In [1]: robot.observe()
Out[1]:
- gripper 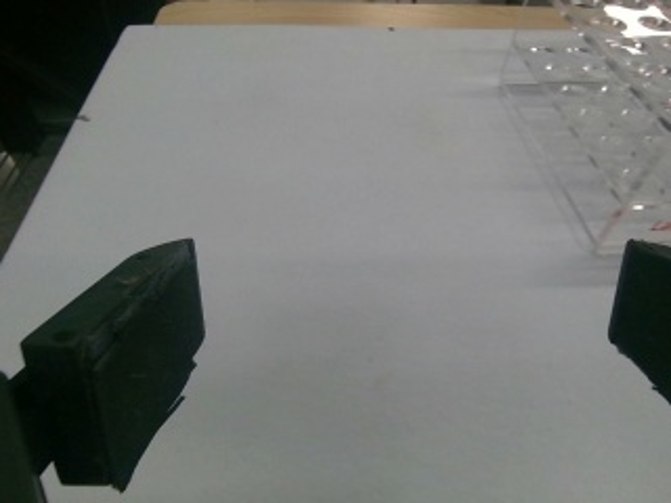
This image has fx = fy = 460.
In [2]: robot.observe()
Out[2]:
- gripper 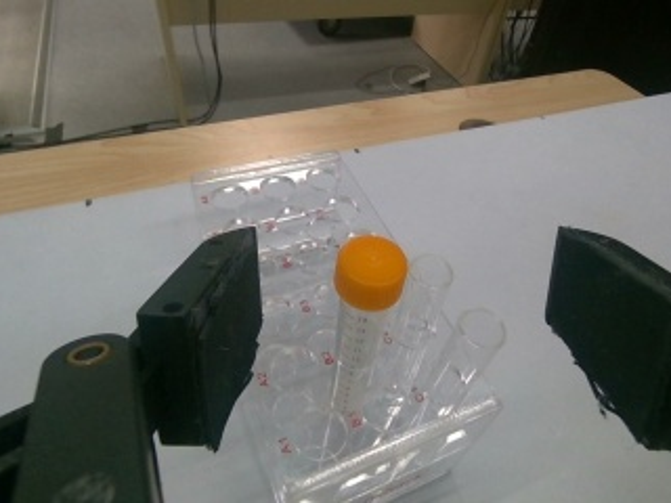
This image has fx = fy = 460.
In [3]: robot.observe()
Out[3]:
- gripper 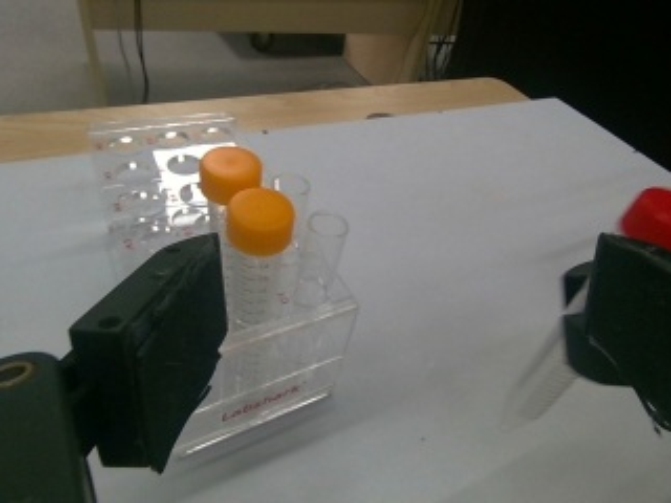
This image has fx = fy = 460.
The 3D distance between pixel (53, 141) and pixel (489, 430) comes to 0.39m.
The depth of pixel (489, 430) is 0.23m.
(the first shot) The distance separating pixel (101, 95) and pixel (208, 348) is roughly 0.20m.
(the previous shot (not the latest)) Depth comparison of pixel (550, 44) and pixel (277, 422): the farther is pixel (550, 44).
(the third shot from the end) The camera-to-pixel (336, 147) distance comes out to 0.26m.
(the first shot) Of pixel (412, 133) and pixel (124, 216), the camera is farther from pixel (412, 133).
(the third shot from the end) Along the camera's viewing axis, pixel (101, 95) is 0.28m out.
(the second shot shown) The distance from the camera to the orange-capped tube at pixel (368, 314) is 0.13m.
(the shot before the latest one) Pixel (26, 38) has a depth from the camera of 1.93m.
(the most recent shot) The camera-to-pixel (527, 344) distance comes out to 0.27m.
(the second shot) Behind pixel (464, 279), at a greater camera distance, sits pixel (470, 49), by 1.50m.
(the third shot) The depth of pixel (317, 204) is 0.34m.
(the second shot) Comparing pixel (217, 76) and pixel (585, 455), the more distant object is pixel (217, 76).
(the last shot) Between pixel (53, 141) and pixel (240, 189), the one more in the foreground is pixel (240, 189).
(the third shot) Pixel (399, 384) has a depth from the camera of 0.24m.
